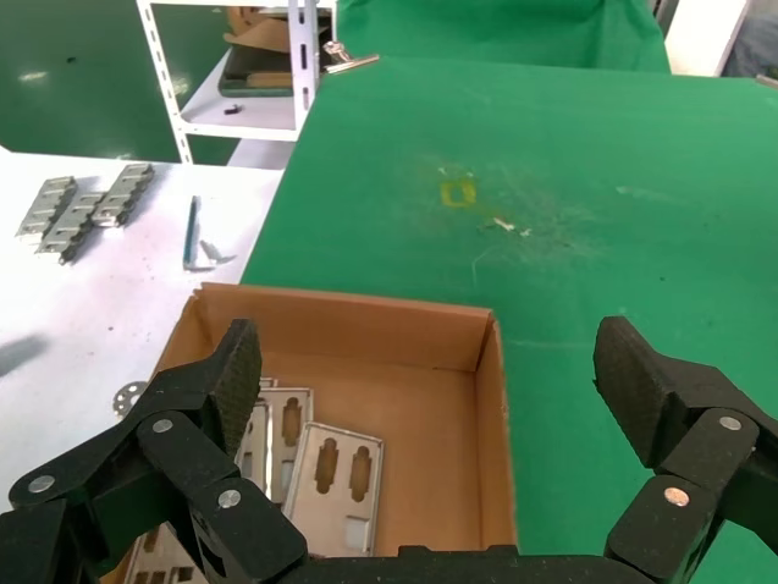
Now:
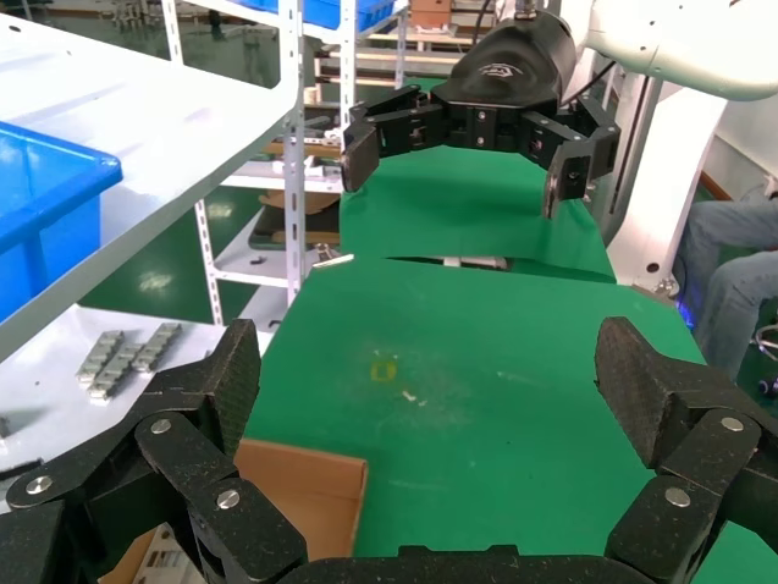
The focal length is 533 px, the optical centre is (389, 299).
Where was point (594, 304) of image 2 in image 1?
[715, 103]
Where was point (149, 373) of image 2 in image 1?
[118, 228]
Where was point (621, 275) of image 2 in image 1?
hidden
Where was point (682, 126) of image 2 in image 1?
out of view
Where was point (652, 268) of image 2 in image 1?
hidden
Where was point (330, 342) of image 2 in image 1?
[373, 161]
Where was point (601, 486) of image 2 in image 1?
out of view
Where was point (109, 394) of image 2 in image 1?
[66, 257]
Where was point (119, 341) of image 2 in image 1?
[70, 191]
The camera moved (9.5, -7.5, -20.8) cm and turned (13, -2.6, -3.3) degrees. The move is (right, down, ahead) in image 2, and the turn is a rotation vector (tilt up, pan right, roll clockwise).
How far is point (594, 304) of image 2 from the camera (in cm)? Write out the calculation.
In image 1: (715, 103)
Lens distortion: small
Without the rotation = (715, 103) rotated by (-13, 2.6, 3.3) degrees = (738, 247)
Disparity in x = 738 - 594 = 144 px
Pixels from centre = 738 - 389 = 349 px
Depth = (focal length * move right - pixels from centre * move ahead) / disparity = (533 * 9.5 - 349 * (-20.8)) / 144 = (5063.5 - (-7259.2)) / 144 = 12322.7 / 144 = 85.6 cm
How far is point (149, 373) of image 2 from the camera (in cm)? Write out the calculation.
In image 1: (118, 228)
Lens distortion: small
Without the rotation = (118, 228) rotated by (-13, 2.6, 3.3) degrees = (151, 335)
Disparity in y = 335 - 373 = -38 px
Pixels from centre = 335 - 299 = 36 px
Depth = (focal length * move down - pixels from centre * move ahead) / disparity = (533 * (-7.5) - 36 * (-20.8)) / (-38) = (-3997.5 - (-748.8)) / (-38) = -3248.7 / (-38) = 85.5 cm
